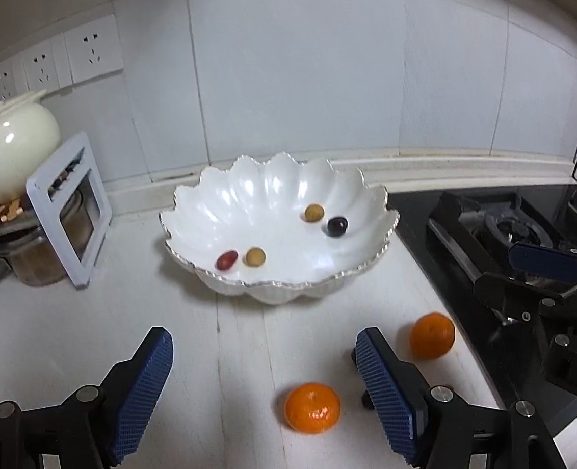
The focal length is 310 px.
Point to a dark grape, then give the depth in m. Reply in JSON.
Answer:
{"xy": [337, 226], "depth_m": 0.408}

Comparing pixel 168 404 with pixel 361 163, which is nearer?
pixel 168 404

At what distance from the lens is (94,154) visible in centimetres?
43.5

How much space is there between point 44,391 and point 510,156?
945 millimetres

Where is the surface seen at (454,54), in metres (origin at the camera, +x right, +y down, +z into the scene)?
(0.306, -0.326, 0.441)

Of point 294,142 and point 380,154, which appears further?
point 380,154

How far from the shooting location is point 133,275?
1.231ft

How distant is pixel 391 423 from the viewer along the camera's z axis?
0.077m

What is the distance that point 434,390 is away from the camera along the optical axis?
7.6 cm

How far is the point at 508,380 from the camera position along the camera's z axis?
23.6 cm

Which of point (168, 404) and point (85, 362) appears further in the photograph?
point (85, 362)

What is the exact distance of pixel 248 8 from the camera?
1.180 ft

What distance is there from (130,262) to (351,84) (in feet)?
1.412

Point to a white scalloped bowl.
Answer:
[186, 255]

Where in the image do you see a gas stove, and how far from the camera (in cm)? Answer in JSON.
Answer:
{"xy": [518, 230], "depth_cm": 35.4}

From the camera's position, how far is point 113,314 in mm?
322

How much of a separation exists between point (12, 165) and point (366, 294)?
1.511ft

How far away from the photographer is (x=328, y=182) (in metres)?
0.472

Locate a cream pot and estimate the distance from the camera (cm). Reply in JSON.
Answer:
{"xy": [10, 153], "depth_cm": 26.0}

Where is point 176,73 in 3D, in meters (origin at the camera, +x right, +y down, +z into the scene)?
(-0.159, -0.239, 0.396)

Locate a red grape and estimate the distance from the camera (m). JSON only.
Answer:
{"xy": [227, 260], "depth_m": 0.363}

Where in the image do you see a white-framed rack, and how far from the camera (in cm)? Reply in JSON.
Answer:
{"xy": [53, 229], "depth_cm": 28.3}

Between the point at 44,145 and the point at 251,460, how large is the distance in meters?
0.430
